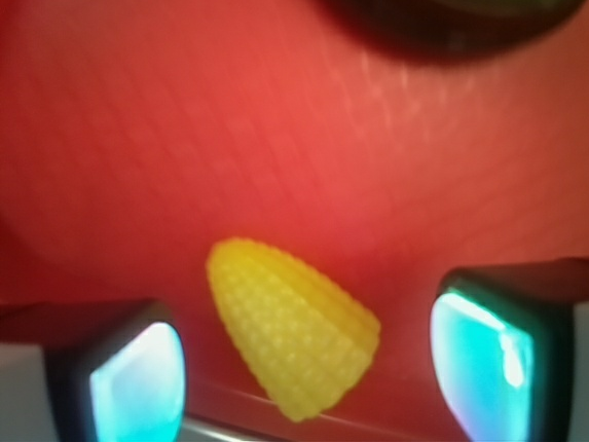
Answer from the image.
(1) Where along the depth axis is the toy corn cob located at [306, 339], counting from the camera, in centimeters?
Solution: Maybe 6.9cm.
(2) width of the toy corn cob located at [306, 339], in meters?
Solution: I'd say 0.026m.
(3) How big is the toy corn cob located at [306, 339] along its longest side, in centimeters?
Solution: That's around 4.3cm.
